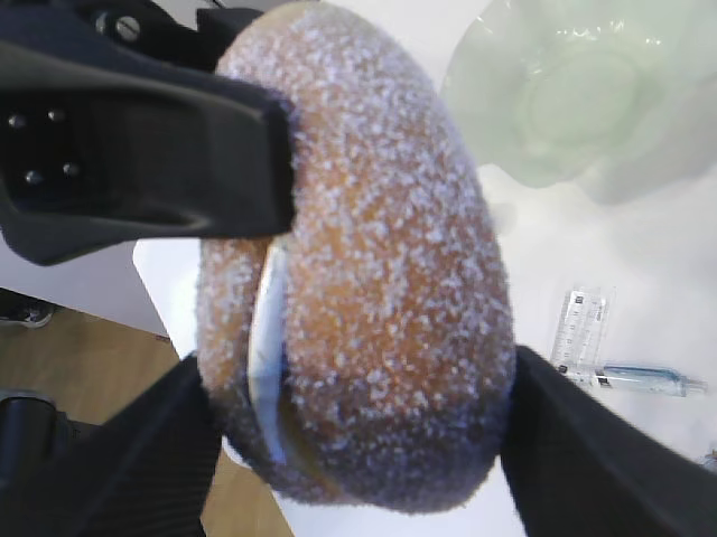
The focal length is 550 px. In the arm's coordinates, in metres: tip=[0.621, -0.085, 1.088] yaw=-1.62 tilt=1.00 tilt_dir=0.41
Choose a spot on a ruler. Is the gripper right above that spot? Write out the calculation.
Ruler: pixel (584, 316)
Going straight down, the gripper lands at: (355, 361)
Gap right in the image ≈ -0.009 m (measured in the arm's xy plane; from this camera angle, the point appears right of the landing spot)
Gap up in the image ≈ 0.092 m
Image right, in the arm's axes = (cos(yaw), sin(yaw)) = (cos(-1.62), sin(-1.62)) = (-0.049, -0.999)
Image up, in the arm's axes = (-sin(yaw), cos(yaw)) = (0.999, -0.049)
Move = gap right · image right + gap up · image up = -0.009 · (-0.049, -0.999) + 0.092 · (0.999, -0.049) = (0.092, 0.004) m
Target = tip + move = (0.621, -0.085) + (0.092, 0.004) = (0.713, -0.081) m
Distance to move = √(0.092² + 0.004²) = 0.092 m
Lined up (within 0.02 m)? 0.092 ≥ 0.02, so no
